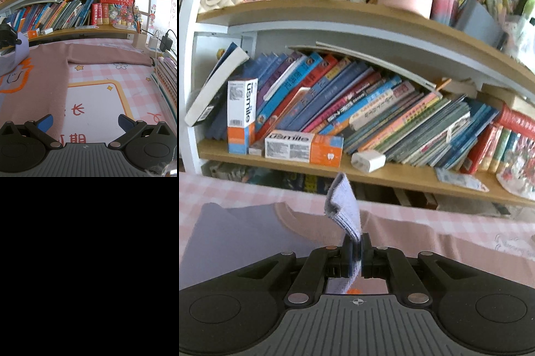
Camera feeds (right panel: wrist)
(1) From this vantage point, how far off is the surface at [309, 92] in inches?
Solution: 14.0
(2) What's the range from the camera to the surface at [339, 153] in inches?
Solution: 14.3
(3) Is the surface at [400, 238] nearer the camera than the surface at [247, 164] is? (yes/no)
Solution: yes
(4) So is the surface at [275, 177] further from the camera than 40 in, would you say? (yes/no)
Solution: no
(5) dist the surface at [309, 92] to the surface at [400, 238] in inches?
Solution: 11.8
